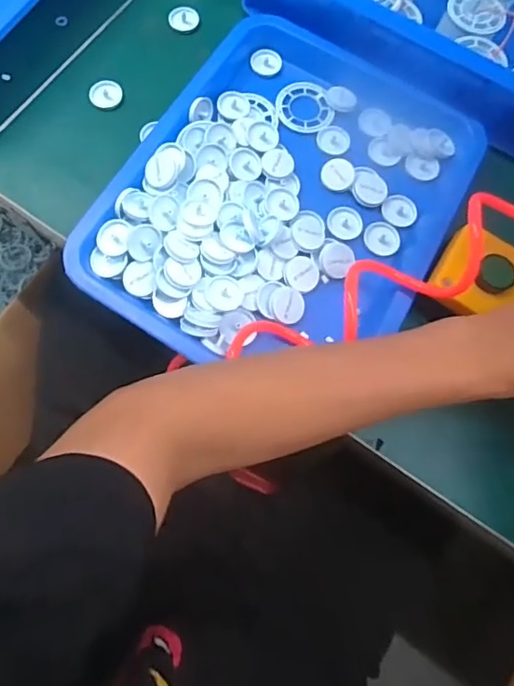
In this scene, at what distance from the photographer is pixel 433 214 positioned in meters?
0.486

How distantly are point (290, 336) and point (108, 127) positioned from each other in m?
0.260

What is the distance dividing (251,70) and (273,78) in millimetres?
24

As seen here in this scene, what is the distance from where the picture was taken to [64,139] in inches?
18.74

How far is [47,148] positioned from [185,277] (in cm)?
19.3

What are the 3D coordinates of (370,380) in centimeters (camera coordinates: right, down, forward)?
(7.4, 1.8, 39.1)

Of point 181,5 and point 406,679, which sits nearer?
point 181,5

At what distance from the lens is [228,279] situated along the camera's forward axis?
0.446 metres

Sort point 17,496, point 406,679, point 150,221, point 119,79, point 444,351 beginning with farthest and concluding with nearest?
point 406,679 > point 119,79 > point 150,221 > point 444,351 > point 17,496

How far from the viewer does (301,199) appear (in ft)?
1.598

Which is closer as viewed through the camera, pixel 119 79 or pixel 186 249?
pixel 186 249

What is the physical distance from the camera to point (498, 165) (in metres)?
0.530

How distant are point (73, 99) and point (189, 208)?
181 millimetres

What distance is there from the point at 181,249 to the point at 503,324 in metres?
0.238

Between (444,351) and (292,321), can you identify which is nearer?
(444,351)

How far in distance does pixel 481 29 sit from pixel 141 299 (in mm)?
406

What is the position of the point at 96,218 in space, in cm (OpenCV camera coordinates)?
(-13.5, -10.7, 43.3)

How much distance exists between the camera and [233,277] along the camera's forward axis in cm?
44.8

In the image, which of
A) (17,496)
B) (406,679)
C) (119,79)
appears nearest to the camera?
(17,496)

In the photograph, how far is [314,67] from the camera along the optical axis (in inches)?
20.20

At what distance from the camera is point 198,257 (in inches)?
17.41

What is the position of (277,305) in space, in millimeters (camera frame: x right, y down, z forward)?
(15, -37, 459)

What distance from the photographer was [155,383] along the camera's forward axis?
0.350m
